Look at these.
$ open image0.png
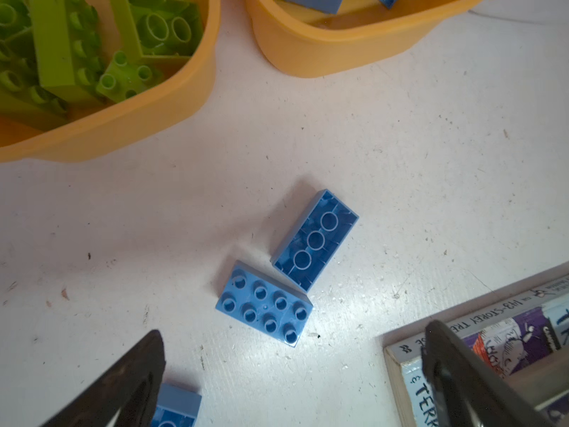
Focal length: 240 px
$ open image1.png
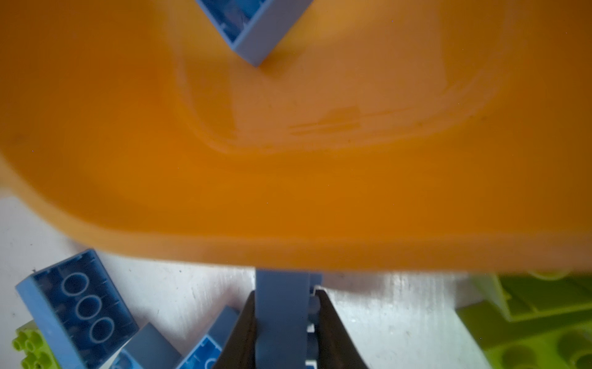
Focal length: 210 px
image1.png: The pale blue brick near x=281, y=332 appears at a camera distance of 0.072 m.
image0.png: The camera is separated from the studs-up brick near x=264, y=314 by 0.171 m.
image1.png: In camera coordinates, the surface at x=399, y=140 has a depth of 0.080 m.
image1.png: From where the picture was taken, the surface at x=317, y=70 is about 0.084 m away.
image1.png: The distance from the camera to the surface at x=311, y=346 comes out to 0.074 m.
